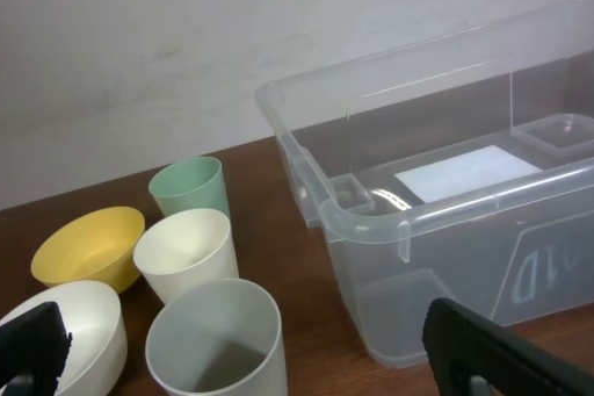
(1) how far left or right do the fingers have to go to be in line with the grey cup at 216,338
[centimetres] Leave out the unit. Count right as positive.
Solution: -2.2
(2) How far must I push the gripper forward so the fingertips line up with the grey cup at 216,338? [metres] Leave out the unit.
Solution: 0.110
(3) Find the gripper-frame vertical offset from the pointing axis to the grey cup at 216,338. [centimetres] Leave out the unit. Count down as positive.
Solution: 12.8
